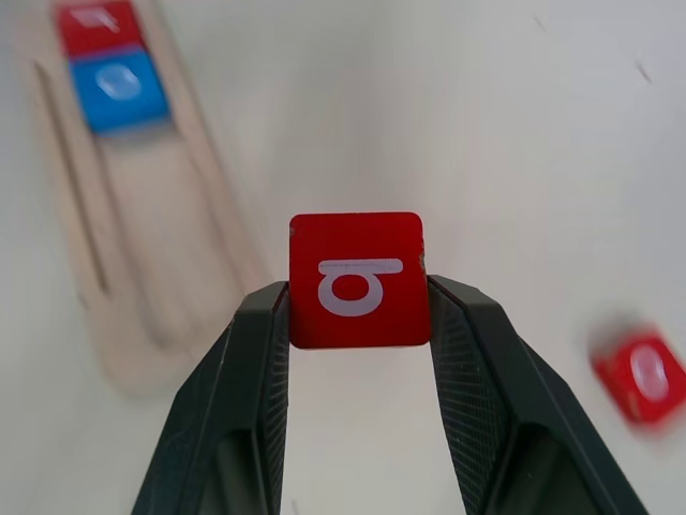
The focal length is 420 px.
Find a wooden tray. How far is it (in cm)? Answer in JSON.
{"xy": [165, 258], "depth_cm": 16.3}
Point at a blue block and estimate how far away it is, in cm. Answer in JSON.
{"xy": [120, 91], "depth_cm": 17.3}
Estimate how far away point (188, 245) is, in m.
0.165
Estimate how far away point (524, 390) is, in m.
0.062
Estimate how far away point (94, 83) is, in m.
0.173
